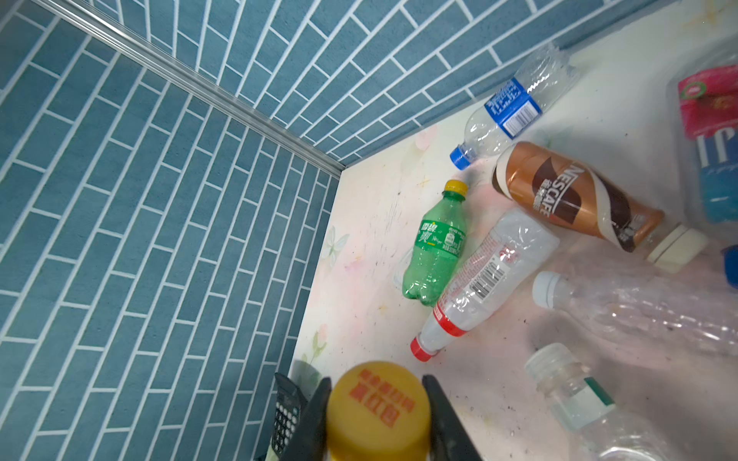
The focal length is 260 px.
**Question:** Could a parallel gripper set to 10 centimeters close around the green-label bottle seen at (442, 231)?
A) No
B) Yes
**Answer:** B)

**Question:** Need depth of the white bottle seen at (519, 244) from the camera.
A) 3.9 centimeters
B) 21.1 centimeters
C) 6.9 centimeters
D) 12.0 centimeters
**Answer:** B)

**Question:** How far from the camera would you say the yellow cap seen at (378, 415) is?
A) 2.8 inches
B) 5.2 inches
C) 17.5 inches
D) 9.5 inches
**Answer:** A)

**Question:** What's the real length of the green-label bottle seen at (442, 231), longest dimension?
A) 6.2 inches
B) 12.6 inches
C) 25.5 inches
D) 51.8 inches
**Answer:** A)

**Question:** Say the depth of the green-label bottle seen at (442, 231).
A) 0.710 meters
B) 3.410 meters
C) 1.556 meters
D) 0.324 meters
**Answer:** D)

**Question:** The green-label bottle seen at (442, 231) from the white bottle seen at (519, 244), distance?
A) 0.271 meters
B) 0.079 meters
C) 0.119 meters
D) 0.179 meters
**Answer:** C)

